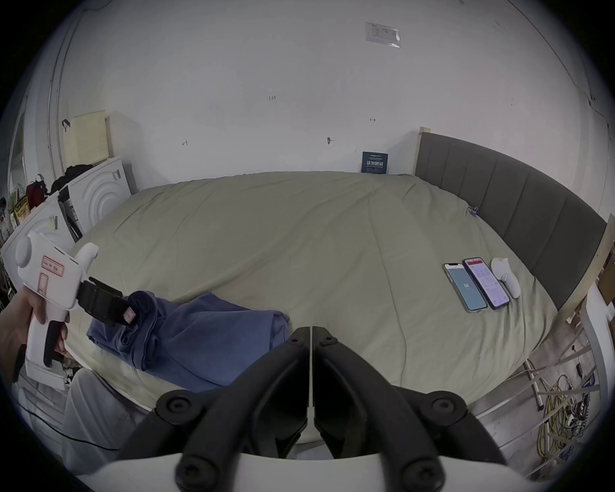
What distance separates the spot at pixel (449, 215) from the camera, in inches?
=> 22.3 in
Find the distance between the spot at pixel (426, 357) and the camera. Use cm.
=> 22.7 cm
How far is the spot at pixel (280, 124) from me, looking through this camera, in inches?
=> 39.6 in
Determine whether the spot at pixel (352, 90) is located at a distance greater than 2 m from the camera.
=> no
